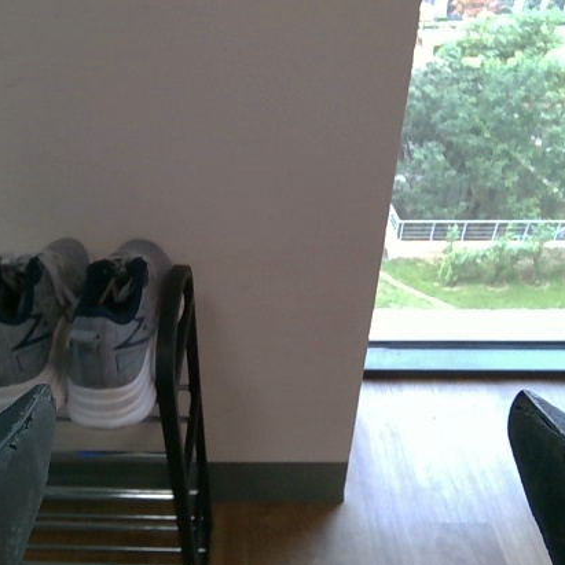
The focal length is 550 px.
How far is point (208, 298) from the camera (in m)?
0.617
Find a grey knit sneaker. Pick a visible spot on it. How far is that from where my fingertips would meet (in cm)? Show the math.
Where the fingertips would meet: pixel (281, 404), depth ≈ 10.0 cm
Grey knit sneaker: pixel (110, 385), depth ≈ 46.3 cm
Ahead = object depth - fingertip depth = 46.3 - 10.0 = 36.3 cm
Right of the fingertips ≈ -11.6 cm
Down from the fingertips ≈ 6.5 cm
Straight-line distance = √(ahead² + right² + down²) = √(36.3² + (-11.6)² + 6.5²) = 38.7 cm
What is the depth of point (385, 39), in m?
0.472
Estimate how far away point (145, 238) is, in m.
0.577
